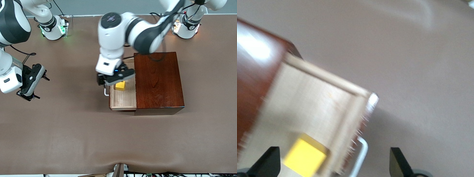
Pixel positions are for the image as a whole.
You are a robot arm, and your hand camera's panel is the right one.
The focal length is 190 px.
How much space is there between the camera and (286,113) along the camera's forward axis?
34.1 centimetres

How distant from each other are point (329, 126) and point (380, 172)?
0.762 ft

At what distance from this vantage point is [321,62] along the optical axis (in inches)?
18.72

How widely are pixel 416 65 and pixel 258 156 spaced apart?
43.3 centimetres

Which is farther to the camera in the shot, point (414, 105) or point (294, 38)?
point (414, 105)

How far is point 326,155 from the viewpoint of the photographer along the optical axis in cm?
33.6

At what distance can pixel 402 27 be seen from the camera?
0.52m

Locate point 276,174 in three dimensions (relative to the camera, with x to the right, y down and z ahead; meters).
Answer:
(-0.063, 0.069, 0.146)

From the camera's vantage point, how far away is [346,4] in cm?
49.1

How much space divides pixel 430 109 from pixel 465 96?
11.2 cm

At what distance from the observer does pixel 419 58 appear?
1.704ft

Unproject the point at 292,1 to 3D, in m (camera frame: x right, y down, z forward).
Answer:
(-0.162, -0.224, 0.468)

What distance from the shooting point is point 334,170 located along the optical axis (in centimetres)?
30.5

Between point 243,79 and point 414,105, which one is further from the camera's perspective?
point 414,105

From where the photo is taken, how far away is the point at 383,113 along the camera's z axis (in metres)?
0.50

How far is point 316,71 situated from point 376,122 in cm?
23.8

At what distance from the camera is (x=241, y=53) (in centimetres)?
24.7

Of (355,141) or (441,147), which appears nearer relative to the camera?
(355,141)

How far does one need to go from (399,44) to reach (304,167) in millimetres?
382

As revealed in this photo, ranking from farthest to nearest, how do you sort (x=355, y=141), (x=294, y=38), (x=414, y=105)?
(x=414, y=105) > (x=294, y=38) > (x=355, y=141)

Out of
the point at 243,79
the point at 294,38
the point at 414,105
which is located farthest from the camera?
the point at 414,105

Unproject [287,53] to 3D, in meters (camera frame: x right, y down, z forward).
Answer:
(-0.098, -0.050, 0.264)

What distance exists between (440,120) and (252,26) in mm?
496
